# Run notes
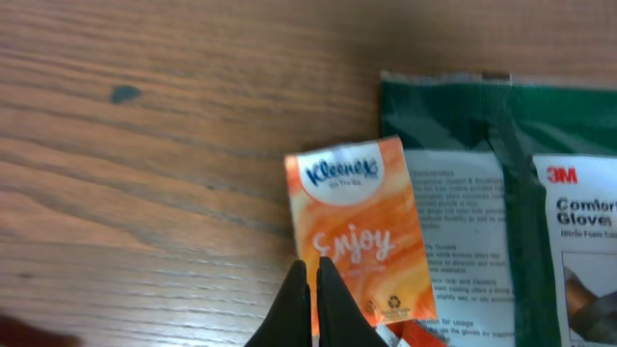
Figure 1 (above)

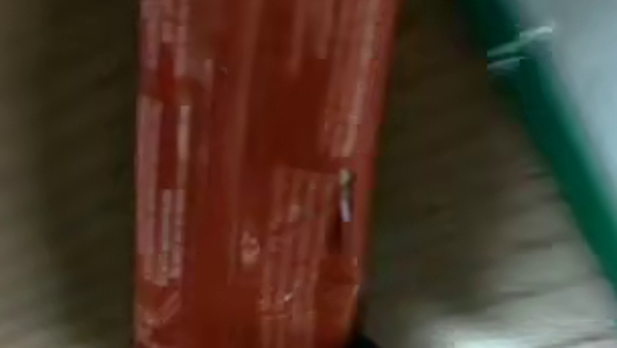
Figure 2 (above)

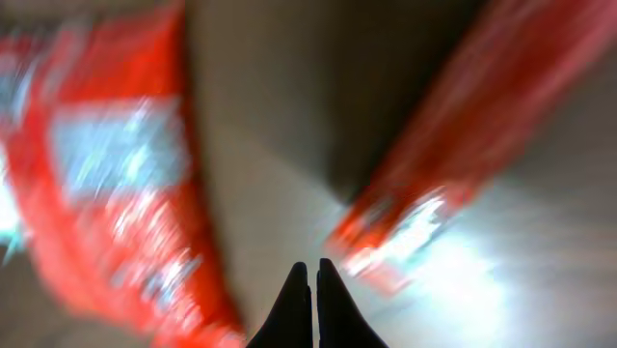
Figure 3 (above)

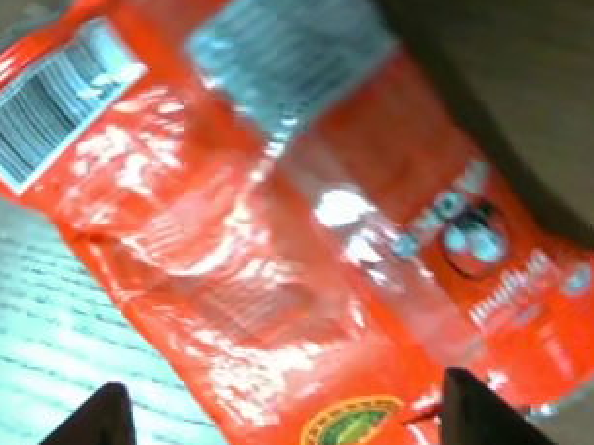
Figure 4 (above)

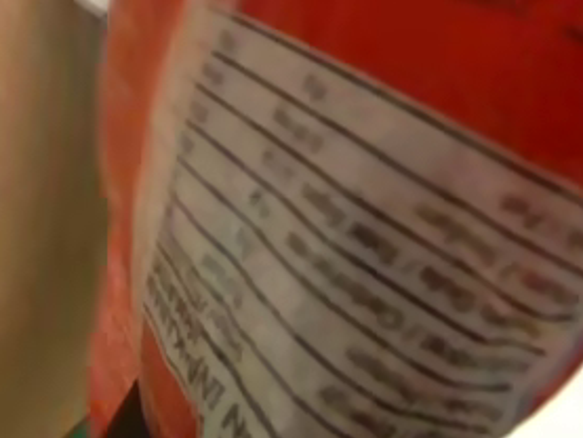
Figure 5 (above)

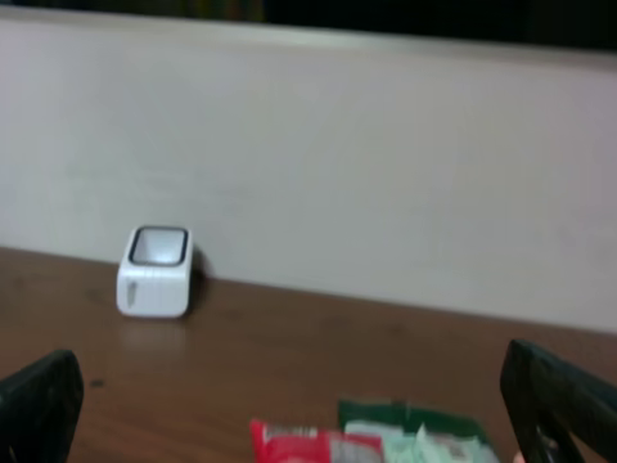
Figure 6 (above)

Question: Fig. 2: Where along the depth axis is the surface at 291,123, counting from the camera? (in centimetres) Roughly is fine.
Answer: 7 cm

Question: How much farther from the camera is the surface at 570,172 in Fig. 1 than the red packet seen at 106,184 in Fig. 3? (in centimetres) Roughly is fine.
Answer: 4 cm

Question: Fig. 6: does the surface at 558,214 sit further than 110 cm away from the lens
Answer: No

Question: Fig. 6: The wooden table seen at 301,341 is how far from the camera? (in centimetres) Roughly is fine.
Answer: 52 cm

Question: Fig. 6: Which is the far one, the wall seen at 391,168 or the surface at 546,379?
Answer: The wall seen at 391,168

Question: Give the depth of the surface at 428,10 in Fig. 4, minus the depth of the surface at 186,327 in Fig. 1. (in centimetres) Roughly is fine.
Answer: 2 cm

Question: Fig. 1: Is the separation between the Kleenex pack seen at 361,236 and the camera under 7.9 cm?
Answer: No

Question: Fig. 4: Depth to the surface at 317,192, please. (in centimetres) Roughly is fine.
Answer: 14 cm

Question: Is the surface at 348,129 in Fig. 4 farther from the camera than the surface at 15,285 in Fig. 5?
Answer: No

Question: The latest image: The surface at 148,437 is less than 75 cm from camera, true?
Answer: Yes

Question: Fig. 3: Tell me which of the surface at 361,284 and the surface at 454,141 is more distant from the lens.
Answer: The surface at 361,284

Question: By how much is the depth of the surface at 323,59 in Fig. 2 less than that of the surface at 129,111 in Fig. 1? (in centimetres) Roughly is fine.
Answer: 9 cm

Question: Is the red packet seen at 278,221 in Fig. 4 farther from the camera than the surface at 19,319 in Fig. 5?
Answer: No

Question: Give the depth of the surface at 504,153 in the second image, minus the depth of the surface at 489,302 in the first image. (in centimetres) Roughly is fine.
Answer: -5 cm

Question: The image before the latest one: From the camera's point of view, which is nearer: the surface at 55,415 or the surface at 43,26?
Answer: The surface at 43,26

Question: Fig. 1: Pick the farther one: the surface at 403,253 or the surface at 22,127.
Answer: The surface at 22,127

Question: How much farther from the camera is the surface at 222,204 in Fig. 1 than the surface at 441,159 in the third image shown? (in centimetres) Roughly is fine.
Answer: 6 cm

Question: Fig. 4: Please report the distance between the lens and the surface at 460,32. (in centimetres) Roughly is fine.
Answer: 17 cm

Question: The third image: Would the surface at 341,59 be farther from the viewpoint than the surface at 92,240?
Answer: No

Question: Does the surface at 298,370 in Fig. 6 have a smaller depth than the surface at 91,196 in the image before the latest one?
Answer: No

